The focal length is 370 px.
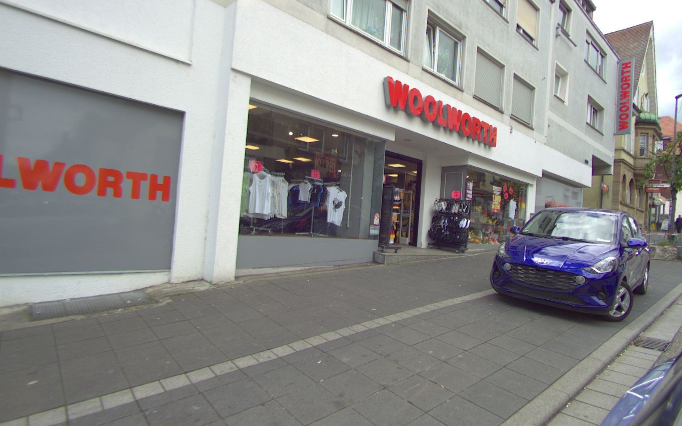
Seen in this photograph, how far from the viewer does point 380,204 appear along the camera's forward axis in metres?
8.77

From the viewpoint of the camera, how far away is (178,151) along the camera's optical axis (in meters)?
5.83

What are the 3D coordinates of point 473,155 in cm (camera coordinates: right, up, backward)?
(394, 166, -1097)

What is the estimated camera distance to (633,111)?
900 inches

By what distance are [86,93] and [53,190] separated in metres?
1.33

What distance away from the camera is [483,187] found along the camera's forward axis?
15386 mm

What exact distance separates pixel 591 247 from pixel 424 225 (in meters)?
6.25

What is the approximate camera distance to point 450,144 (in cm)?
1016

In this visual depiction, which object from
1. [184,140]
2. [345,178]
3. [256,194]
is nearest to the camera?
[184,140]

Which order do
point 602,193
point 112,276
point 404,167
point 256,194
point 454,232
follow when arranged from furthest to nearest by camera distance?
point 602,193 → point 404,167 → point 454,232 → point 256,194 → point 112,276

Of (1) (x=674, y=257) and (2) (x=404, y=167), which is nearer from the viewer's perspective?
(1) (x=674, y=257)

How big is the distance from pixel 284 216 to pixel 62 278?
471cm

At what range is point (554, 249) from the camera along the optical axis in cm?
521

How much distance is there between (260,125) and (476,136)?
6162 mm

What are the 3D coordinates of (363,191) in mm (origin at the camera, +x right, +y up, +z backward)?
(534, 499, -8738)

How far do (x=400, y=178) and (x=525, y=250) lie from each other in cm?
1182

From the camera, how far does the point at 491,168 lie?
11722 mm

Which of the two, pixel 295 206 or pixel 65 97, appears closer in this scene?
pixel 65 97

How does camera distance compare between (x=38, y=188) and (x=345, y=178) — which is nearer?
(x=38, y=188)

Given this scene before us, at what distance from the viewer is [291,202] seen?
27.7 ft

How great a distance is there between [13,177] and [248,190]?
3.32m

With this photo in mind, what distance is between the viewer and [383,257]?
8.34 m

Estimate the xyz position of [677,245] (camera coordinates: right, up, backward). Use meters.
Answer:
(10.57, -0.98, -11.60)
